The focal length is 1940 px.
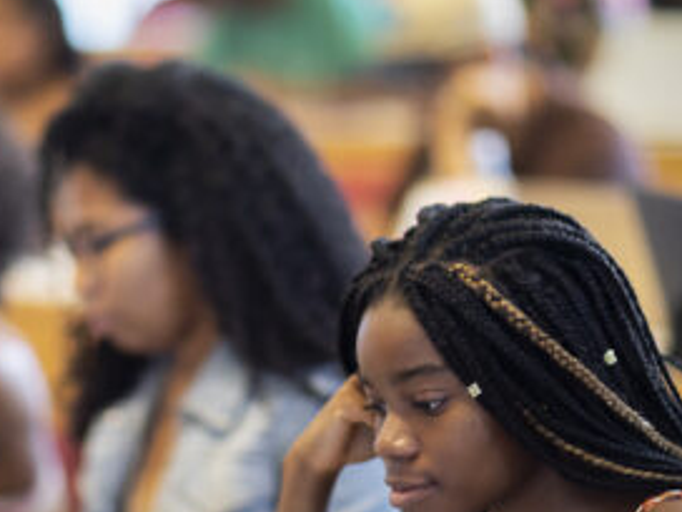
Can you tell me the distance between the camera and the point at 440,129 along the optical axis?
12.9 feet

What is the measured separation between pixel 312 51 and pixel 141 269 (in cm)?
365

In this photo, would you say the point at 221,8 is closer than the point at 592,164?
No

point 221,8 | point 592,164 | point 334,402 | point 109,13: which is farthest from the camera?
point 109,13

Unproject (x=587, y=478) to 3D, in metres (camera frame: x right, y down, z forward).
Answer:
(0.17, 0.16, 1.38)

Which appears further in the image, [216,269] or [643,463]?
[216,269]

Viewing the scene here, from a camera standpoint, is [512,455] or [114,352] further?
[114,352]

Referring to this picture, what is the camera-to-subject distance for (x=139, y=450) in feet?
7.27

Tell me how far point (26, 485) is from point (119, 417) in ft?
1.50

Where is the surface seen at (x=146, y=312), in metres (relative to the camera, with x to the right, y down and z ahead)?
(-0.21, 0.06, 2.09)

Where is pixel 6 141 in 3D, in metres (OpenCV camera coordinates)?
(-0.47, -0.16, 2.70)

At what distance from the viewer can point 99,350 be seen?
2285mm

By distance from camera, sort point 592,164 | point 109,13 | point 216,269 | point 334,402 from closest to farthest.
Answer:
1. point 334,402
2. point 216,269
3. point 592,164
4. point 109,13

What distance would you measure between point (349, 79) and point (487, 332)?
4474 mm

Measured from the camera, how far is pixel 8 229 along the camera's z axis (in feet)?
8.78

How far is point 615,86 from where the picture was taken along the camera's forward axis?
218 inches

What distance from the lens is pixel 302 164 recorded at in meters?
2.08

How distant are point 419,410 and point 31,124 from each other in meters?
2.96

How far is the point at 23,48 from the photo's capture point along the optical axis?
14.2 ft

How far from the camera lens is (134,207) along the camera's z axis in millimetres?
2079

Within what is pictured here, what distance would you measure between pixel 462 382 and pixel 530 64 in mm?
2841

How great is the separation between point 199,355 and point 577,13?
317cm

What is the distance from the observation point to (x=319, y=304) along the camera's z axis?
6.69ft
